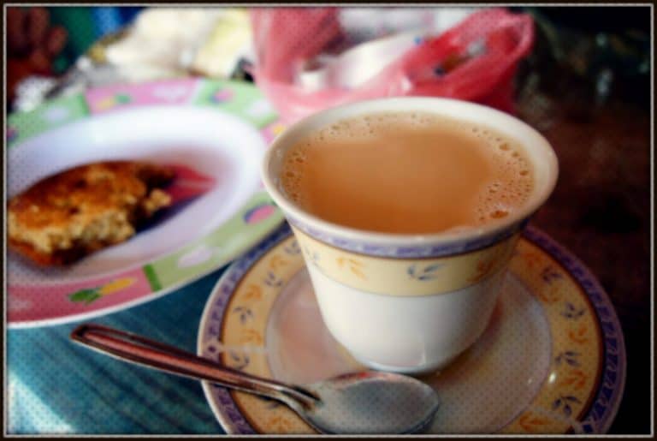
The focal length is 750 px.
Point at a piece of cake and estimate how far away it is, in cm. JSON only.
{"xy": [85, 209], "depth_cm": 32.9}
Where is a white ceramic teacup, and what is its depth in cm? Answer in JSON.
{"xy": [409, 270], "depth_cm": 21.4}
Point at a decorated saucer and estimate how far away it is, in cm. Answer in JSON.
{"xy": [478, 390], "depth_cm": 24.2}
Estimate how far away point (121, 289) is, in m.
0.281
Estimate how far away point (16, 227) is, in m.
0.325
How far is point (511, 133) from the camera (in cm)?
24.5
